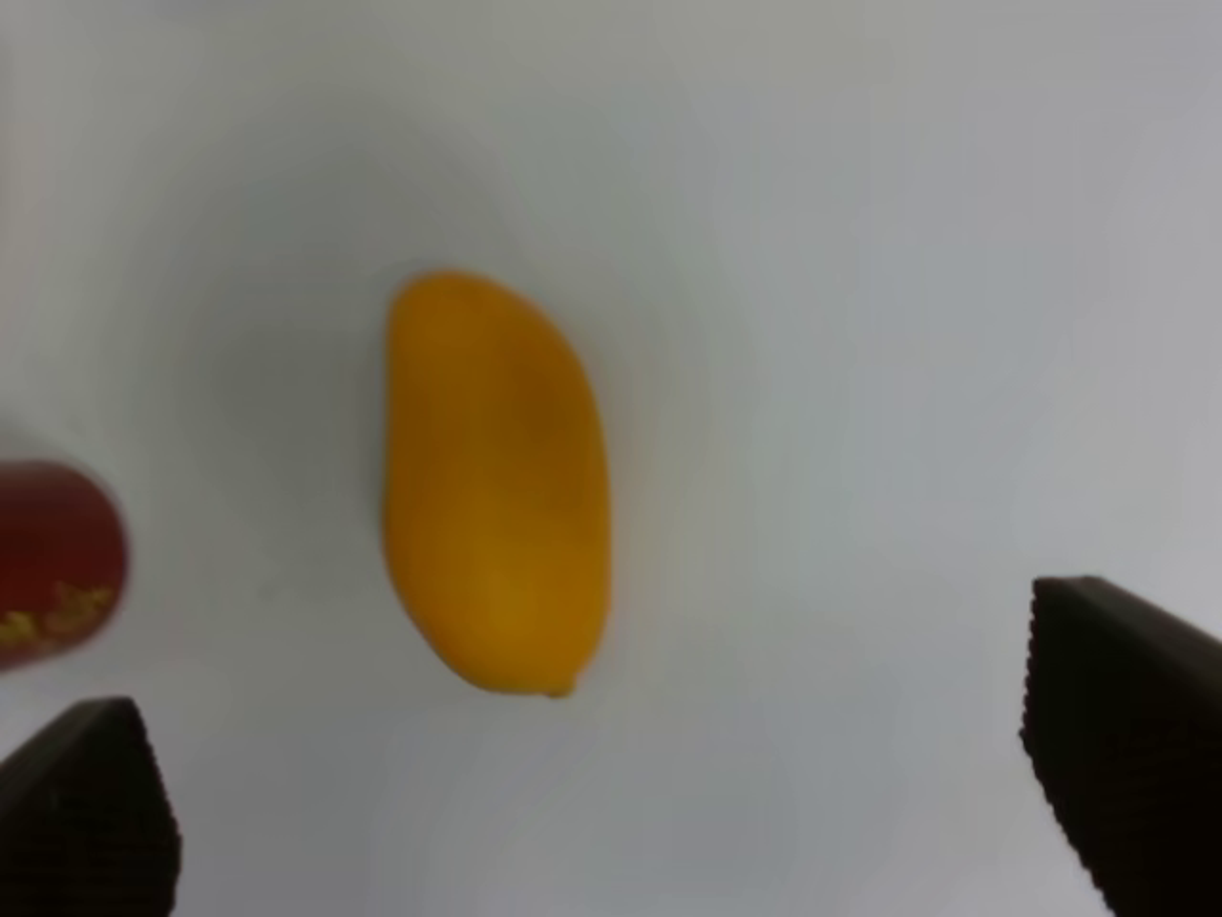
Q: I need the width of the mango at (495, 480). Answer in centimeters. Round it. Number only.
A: 6
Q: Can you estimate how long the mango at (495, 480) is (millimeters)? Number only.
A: 118
